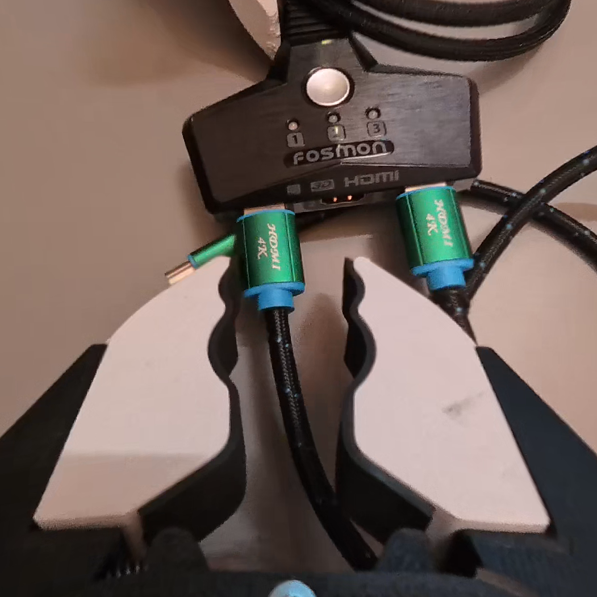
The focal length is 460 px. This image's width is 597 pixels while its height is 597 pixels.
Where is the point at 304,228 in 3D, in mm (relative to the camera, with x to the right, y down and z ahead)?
(2, -26, 172)

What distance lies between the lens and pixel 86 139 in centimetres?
18.3

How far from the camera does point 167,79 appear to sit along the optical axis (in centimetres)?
18.8

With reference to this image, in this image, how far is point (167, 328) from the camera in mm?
98

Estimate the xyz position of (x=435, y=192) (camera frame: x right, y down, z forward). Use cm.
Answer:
(4.2, -3.3, 14.4)

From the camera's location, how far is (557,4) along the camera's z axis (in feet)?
0.594

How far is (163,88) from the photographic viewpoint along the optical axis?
187 millimetres

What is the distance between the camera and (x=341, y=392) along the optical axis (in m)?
0.159

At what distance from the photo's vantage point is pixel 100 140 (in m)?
0.182

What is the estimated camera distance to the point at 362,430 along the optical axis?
7.6 cm

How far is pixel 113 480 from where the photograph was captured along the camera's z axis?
68 mm

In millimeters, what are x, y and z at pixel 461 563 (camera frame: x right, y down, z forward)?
(22, 37, 64)
